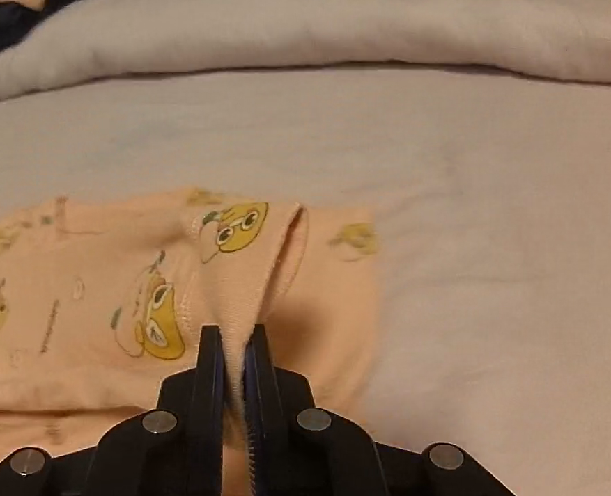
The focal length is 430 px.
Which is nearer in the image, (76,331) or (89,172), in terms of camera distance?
(76,331)

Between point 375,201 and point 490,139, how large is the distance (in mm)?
123

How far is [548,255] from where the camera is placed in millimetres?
235

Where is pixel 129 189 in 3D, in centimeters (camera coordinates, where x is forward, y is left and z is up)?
(30.2, 13.2, 4.4)

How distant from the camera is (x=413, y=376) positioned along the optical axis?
19.4cm

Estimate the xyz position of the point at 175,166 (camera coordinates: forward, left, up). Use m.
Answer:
(0.315, 0.099, 0.063)

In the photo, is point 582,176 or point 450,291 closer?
point 450,291

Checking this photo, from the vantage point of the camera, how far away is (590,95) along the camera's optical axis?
35.8 cm

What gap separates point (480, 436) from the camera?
170 mm

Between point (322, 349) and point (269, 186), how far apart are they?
5.28 inches

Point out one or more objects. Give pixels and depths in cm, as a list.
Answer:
- rolled grey duvet (373, 30): 36.3 cm

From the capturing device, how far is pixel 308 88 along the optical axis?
0.38 m

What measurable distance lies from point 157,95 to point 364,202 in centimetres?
25.6

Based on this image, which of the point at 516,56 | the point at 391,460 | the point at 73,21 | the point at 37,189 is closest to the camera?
the point at 391,460

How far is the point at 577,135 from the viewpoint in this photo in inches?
12.35

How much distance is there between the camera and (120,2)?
426 mm

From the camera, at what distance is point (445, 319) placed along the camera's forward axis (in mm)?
213

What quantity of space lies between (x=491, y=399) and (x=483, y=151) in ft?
0.64
